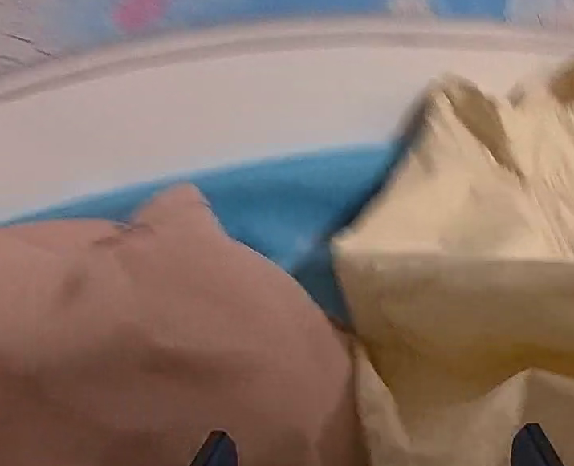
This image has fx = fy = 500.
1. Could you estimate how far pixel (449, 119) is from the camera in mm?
357 mm from the camera.
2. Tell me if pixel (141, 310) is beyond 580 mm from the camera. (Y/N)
N
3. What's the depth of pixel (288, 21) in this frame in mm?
It's roughly 335 mm from the lens.
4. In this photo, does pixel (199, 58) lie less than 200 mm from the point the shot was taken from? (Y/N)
N
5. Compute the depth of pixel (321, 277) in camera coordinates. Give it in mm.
Its depth is about 328 mm.
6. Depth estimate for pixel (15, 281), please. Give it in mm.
The camera is 271 mm from pixel (15, 281).
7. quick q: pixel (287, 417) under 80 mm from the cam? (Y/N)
N
